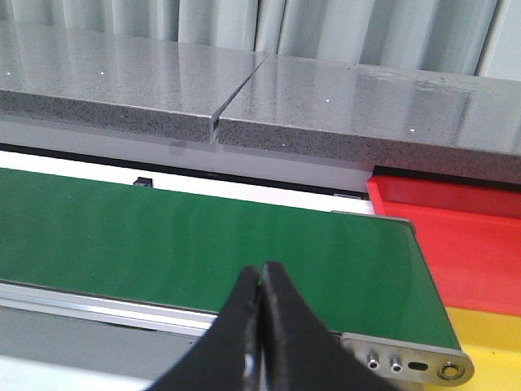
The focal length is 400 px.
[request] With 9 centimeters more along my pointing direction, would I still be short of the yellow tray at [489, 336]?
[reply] Yep.
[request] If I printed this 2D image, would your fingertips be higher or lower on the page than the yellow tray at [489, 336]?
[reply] Higher.
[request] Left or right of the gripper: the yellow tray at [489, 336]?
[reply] Right.
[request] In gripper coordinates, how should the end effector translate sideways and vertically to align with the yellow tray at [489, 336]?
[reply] 18.8 centimeters right; 16.3 centimeters down.
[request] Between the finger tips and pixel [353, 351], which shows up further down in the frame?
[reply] Pixel [353, 351].
